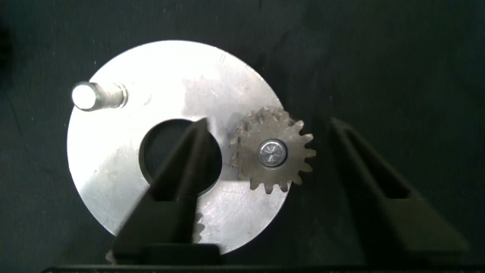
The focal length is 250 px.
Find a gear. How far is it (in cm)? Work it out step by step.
Position in the image: (271, 154)
Edges: (233, 152), (313, 149)
Size in the image = √((313 - 233)² + (152 - 149)²) = 80 px
Actual size ≈ 3.7 cm
Depth = focal length × actual size / size in the image = 250 × 3.7 / 80 = 11.6 cm
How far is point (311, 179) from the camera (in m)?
0.159
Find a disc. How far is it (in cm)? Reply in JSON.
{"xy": [114, 182], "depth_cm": 15.3}
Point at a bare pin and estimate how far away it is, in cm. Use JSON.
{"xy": [89, 95], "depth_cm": 12.6}
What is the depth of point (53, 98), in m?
0.150
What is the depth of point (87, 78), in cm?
14.8
